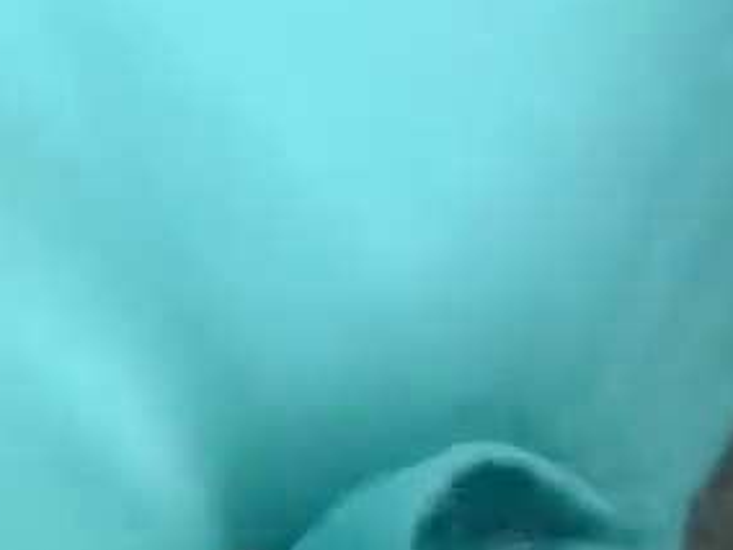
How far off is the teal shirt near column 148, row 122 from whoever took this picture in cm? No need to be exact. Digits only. 13
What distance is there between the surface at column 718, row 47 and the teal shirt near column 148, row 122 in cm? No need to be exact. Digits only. 7
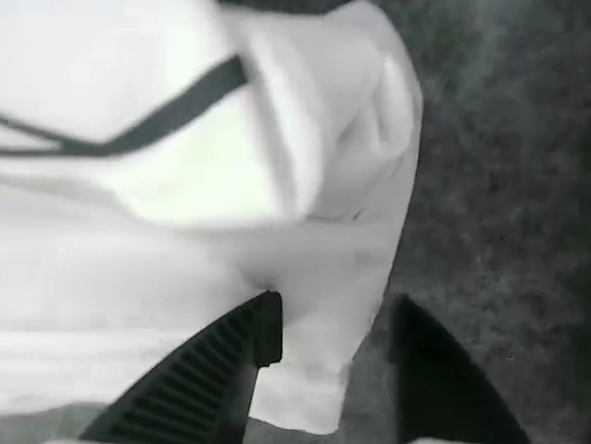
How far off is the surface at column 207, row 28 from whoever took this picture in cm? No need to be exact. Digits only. 11
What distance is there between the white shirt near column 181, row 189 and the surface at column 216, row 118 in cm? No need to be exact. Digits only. 2
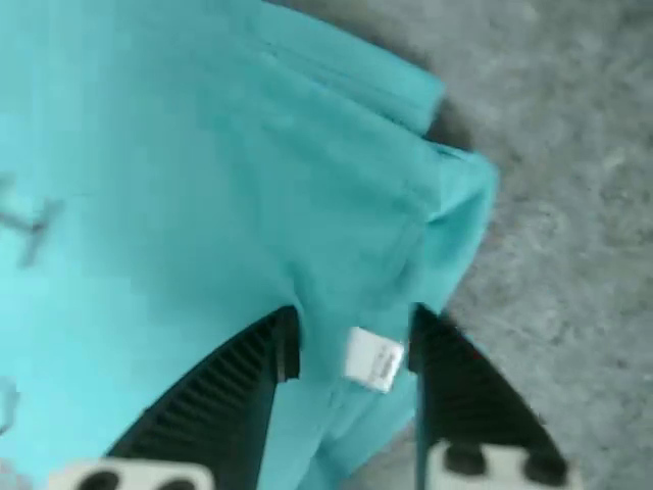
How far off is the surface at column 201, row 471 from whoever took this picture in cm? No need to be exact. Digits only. 7
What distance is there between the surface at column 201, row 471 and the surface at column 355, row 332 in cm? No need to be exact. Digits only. 7
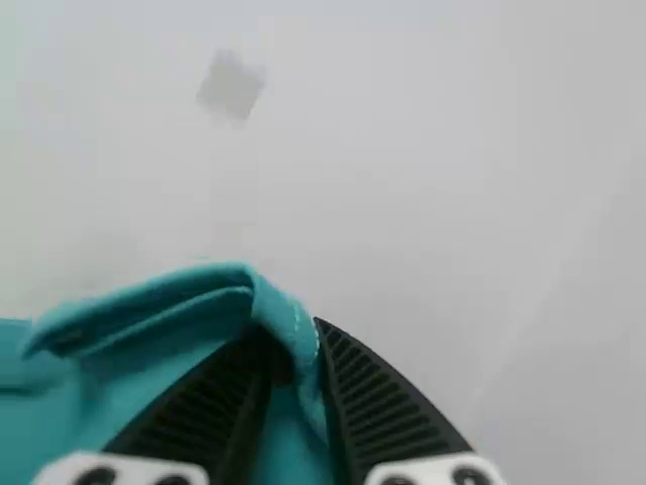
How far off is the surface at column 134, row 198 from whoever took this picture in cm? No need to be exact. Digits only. 53
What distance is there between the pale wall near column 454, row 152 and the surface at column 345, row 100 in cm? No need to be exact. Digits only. 15
